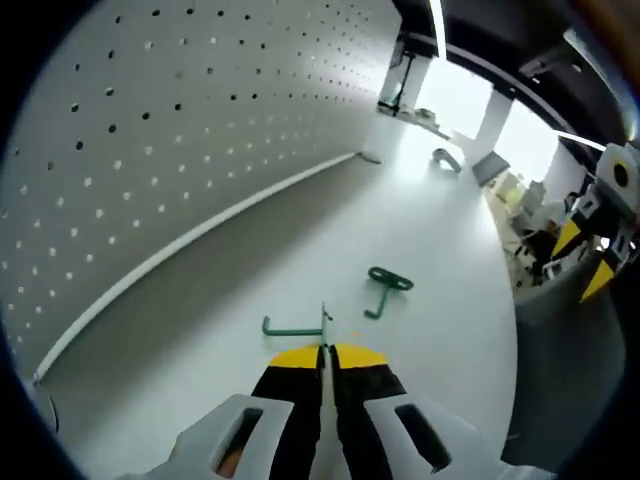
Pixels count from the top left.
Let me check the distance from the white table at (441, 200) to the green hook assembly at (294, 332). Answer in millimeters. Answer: 388 millimeters
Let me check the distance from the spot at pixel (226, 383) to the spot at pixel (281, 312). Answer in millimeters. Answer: 69 millimeters
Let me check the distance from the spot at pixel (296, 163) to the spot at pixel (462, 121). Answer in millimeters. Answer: 5406 millimeters
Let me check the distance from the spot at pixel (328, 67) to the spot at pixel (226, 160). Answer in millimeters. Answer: 178 millimeters
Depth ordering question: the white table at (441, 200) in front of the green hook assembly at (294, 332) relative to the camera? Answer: no
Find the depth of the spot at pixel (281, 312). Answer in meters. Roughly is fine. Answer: 0.16 meters
